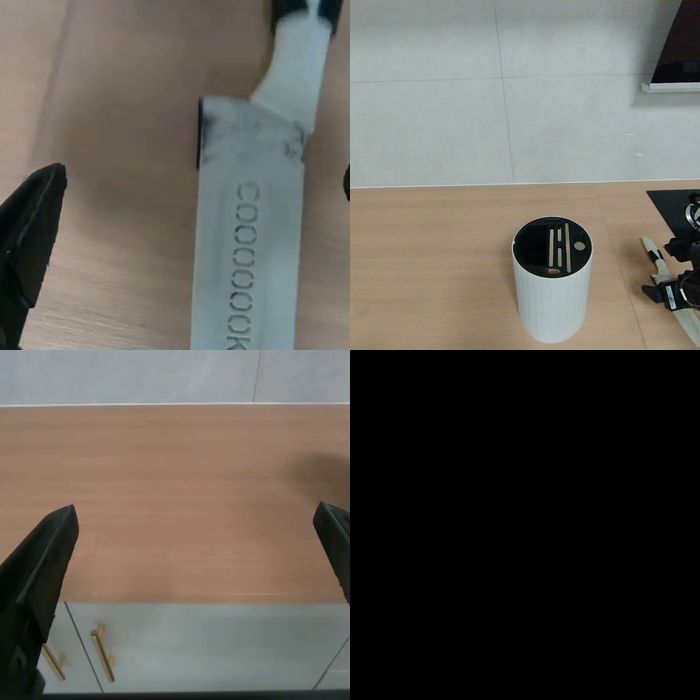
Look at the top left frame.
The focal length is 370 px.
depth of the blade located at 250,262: 15 centimeters
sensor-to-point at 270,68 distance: 16 centimeters
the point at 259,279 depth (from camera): 15 centimeters
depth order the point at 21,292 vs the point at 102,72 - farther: the point at 102,72
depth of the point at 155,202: 17 centimeters
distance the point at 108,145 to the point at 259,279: 9 centimeters
